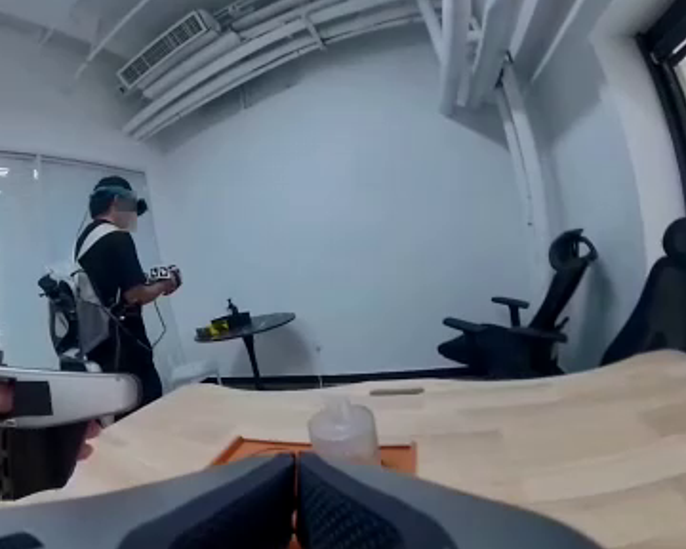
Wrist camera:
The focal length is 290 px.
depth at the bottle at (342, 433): 24 centimetres
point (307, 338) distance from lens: 227 centimetres
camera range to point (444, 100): 178 centimetres
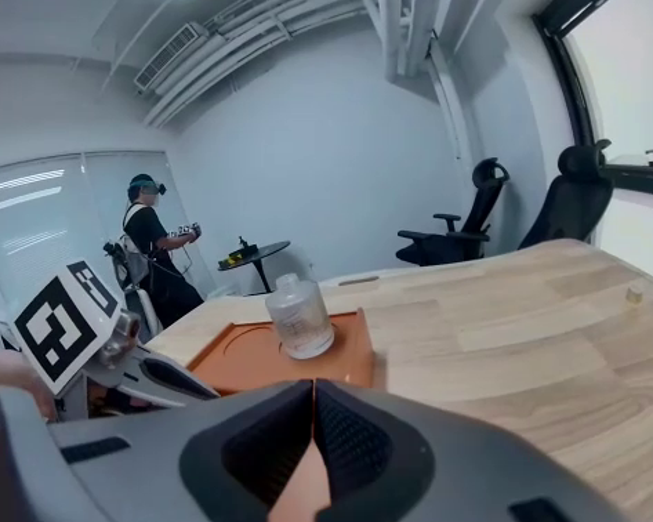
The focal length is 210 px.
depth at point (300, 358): 23 centimetres
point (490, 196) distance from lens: 108 centimetres
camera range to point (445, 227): 183 centimetres
